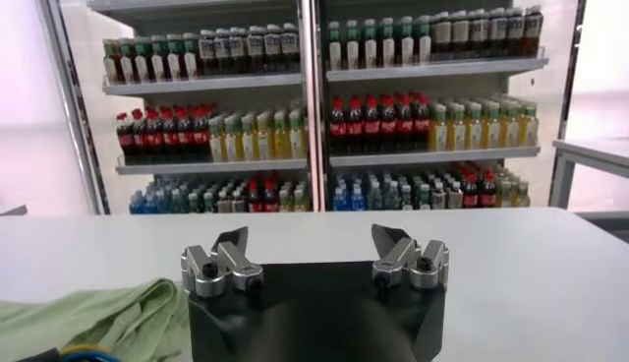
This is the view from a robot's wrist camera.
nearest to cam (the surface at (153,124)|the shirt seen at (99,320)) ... shirt seen at (99,320)
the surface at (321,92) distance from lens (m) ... 1.29
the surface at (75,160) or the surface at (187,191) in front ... surface at (187,191)
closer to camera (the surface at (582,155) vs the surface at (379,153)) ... surface at (582,155)
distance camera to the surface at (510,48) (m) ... 1.32
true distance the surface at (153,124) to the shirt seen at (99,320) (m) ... 1.27
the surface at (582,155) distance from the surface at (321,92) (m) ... 0.93
